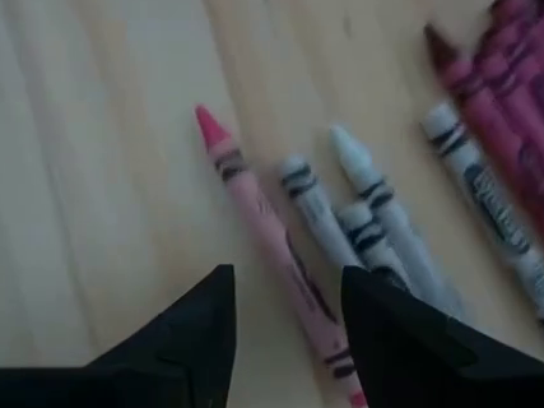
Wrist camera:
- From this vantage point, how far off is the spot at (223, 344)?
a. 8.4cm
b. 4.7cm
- a
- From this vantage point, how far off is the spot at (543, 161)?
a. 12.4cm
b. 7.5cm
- a
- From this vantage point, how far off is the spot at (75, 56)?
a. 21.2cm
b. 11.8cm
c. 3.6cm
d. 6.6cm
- b
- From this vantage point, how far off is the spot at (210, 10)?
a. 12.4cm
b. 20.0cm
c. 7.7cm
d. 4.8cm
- a
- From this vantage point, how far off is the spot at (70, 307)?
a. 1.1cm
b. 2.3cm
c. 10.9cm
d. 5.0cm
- c
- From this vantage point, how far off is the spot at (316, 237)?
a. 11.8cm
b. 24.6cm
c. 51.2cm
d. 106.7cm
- a
